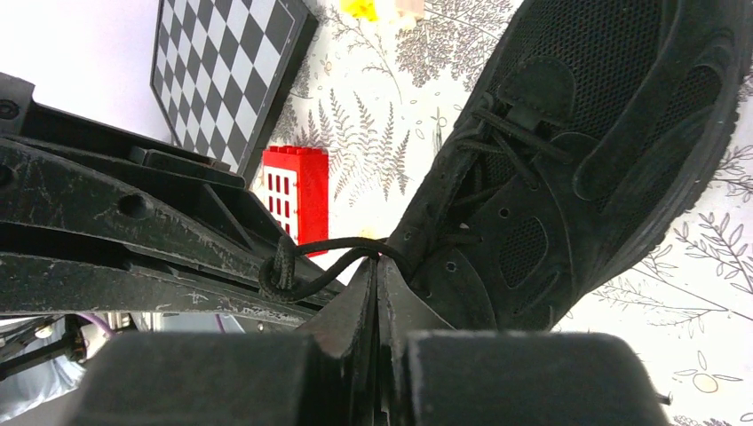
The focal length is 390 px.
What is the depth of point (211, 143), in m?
0.478
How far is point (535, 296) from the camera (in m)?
0.165
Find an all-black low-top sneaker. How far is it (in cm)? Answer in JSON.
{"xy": [576, 161], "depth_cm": 14.4}
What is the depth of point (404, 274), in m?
0.155
